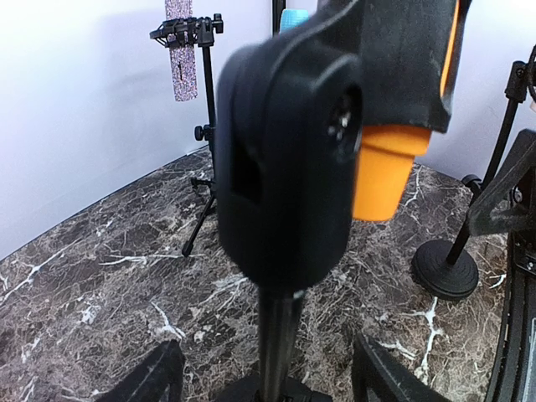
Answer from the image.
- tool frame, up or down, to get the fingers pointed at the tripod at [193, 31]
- Up
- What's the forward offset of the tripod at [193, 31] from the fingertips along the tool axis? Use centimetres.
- 35.2 cm
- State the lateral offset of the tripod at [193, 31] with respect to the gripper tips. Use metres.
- Left by 0.100 m
